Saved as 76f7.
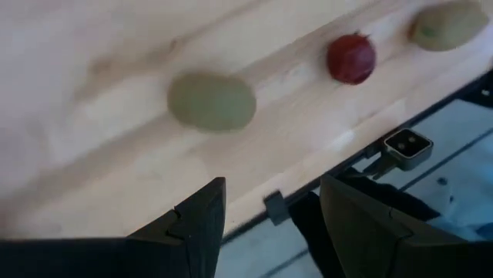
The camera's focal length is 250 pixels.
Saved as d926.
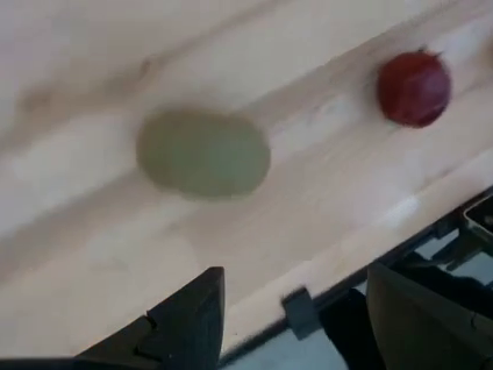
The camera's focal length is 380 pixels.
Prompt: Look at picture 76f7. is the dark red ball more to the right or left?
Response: right

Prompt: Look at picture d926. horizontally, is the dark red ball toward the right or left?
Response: right

